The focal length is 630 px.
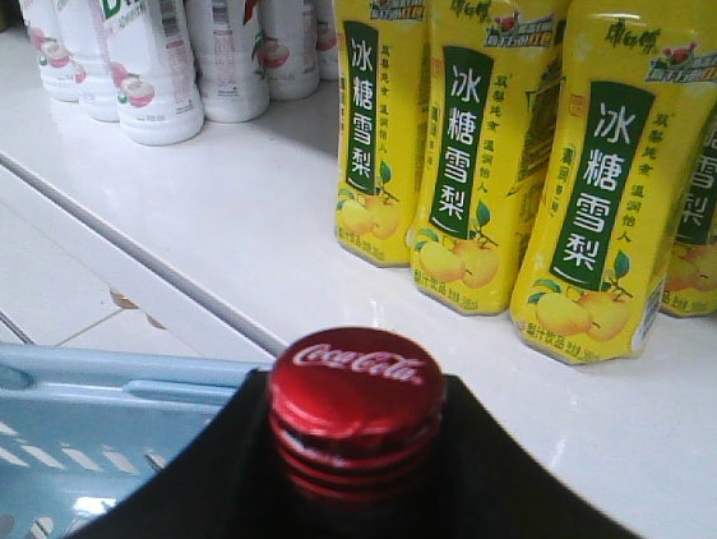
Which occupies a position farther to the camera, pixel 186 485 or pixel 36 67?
pixel 36 67

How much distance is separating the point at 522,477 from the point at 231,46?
1.543 feet

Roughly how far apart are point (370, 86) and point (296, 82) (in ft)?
0.90

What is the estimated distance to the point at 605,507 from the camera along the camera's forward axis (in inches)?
10.06

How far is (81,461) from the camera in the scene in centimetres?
30.2

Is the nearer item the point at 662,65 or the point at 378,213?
the point at 662,65

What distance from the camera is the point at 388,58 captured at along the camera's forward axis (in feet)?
0.95

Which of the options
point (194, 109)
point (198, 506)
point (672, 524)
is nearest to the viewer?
point (198, 506)

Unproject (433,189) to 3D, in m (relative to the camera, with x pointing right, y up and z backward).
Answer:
(0.037, 0.039, -0.310)

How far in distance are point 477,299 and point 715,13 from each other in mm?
163

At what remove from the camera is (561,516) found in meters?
0.07

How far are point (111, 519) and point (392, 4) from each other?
25.4cm

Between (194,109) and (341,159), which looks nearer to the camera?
(341,159)

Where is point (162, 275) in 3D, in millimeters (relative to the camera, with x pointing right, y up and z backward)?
(-115, -3, -371)

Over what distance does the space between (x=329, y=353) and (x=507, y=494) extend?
37 millimetres

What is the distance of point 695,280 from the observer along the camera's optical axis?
0.33m

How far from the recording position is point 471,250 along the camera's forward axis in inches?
12.19

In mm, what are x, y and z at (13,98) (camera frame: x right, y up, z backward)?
(-316, 157, -578)

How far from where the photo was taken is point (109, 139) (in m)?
0.51

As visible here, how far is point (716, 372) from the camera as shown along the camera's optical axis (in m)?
0.31

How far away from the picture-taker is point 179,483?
3.09 inches

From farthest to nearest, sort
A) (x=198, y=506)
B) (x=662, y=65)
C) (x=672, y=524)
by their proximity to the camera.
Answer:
(x=672, y=524)
(x=662, y=65)
(x=198, y=506)

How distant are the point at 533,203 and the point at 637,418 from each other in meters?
0.11
